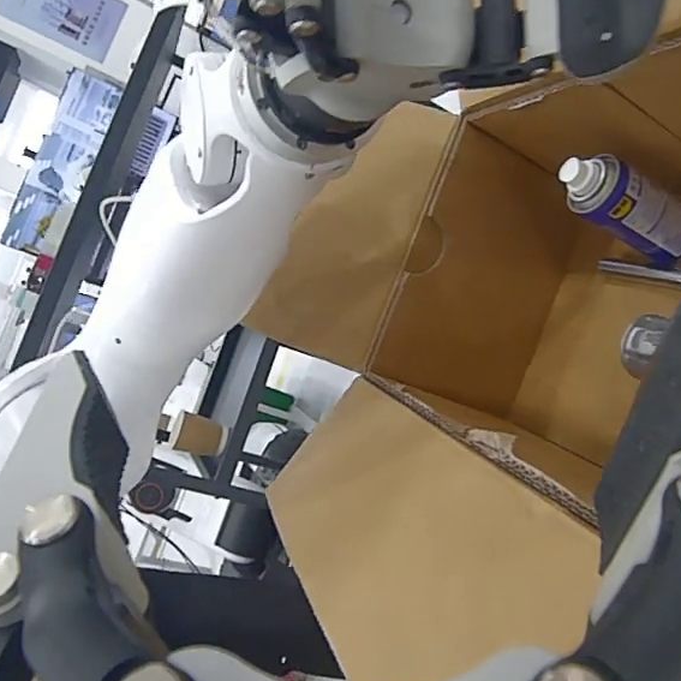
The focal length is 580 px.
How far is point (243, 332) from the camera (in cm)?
110.0
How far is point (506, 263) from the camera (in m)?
0.508
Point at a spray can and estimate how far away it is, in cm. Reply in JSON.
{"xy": [615, 197], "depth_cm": 38.3}
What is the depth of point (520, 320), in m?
0.521
